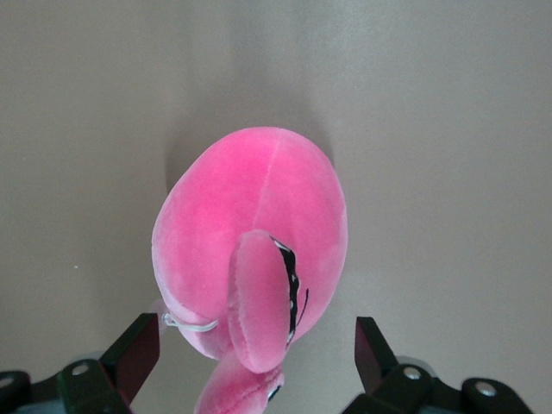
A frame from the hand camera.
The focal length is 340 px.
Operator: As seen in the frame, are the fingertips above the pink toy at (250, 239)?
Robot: No
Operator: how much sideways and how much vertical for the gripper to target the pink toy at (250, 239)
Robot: Left 0.002 m, then up 0.050 m
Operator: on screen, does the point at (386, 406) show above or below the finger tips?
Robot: Below
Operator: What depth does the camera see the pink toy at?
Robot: 0.150 m
